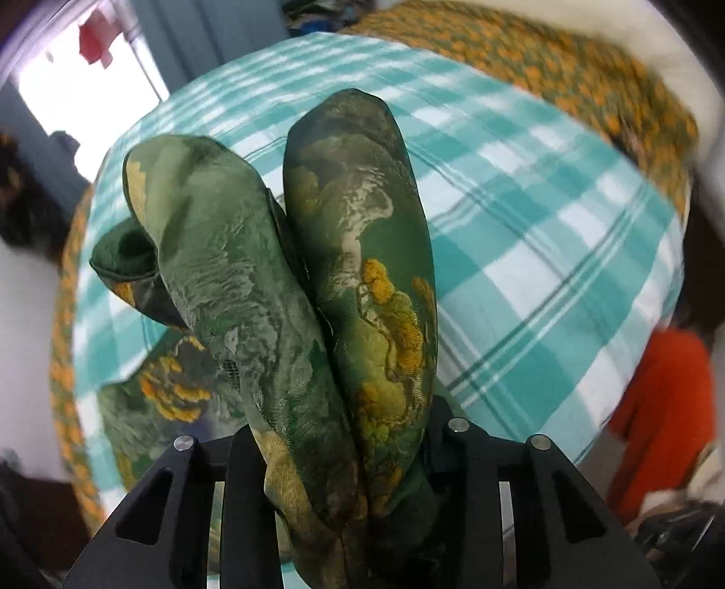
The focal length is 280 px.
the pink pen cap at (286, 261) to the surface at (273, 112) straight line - Not in view
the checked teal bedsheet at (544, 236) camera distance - 312 millimeters
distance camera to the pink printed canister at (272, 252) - Not visible
